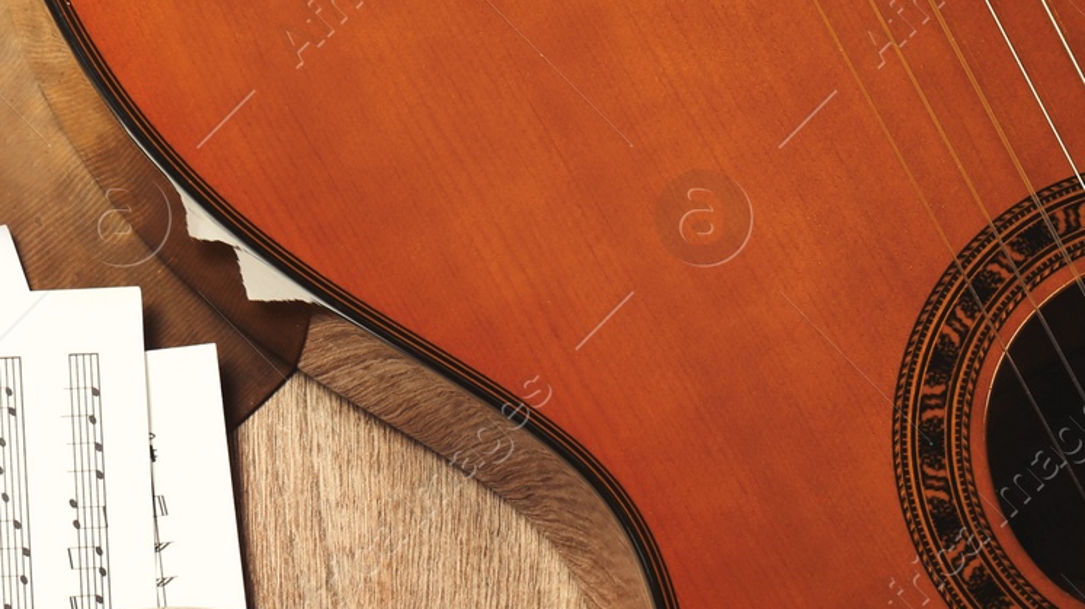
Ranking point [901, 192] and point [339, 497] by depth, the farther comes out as point [339, 497].
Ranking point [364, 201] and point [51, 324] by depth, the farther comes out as point [51, 324].
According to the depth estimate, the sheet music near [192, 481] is 18.5 in from the camera.
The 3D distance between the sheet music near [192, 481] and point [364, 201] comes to 3.9 in.
